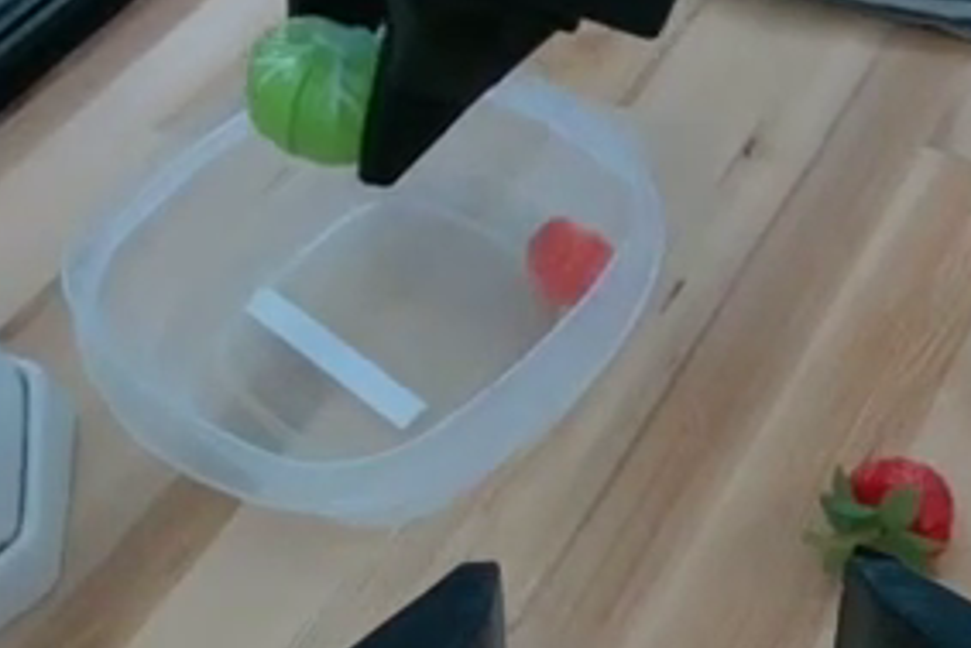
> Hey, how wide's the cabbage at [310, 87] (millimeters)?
38 mm
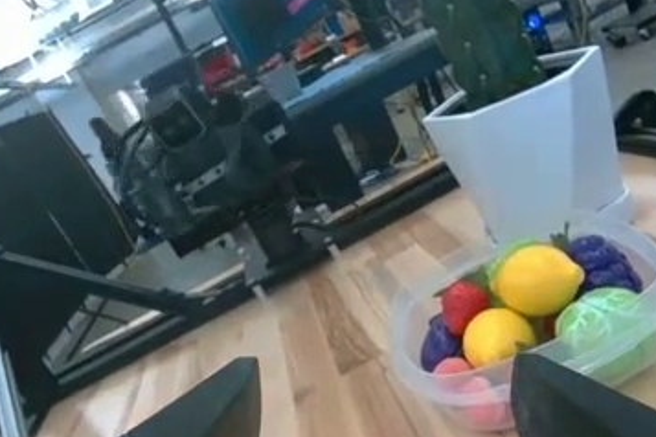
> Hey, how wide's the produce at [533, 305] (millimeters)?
45 mm
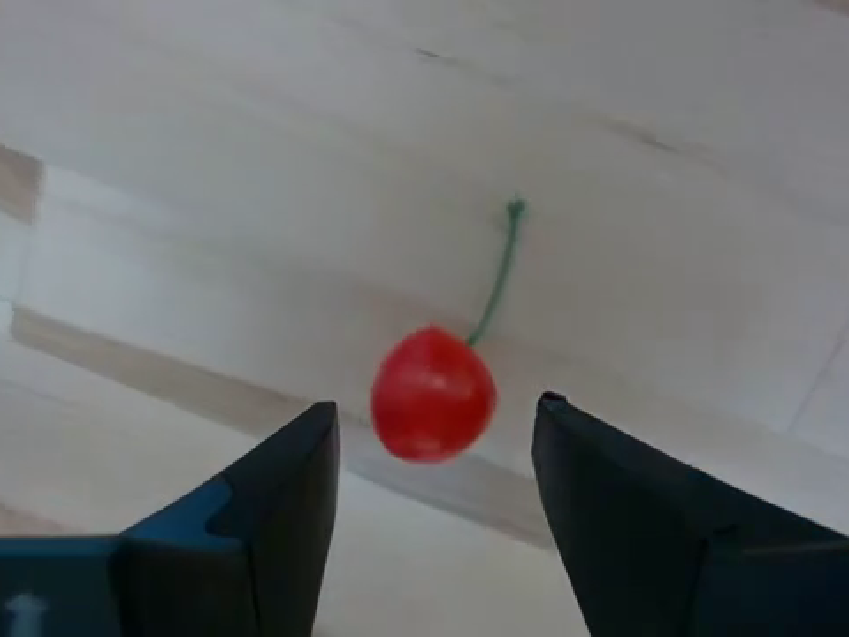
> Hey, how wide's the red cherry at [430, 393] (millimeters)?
25 mm
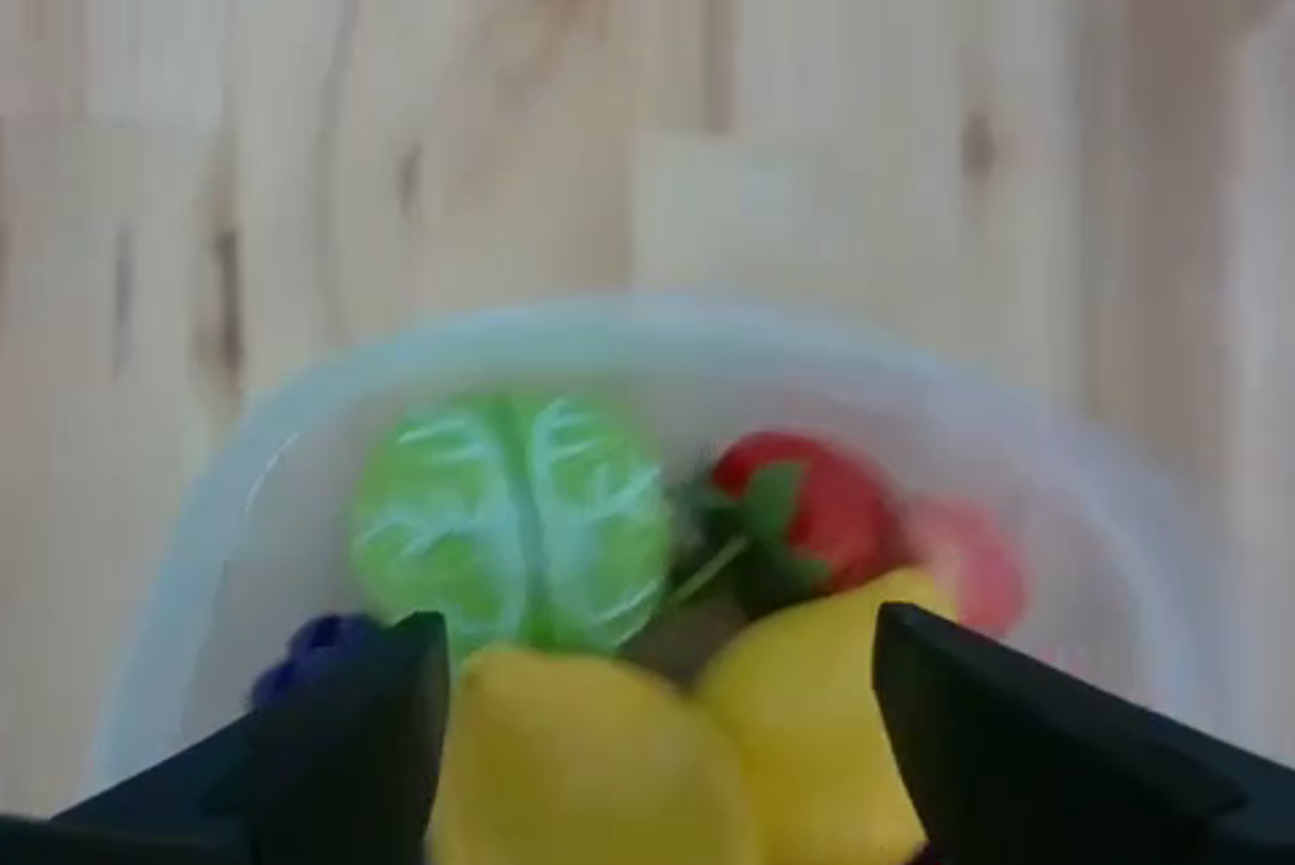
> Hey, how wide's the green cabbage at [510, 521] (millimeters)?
50 mm
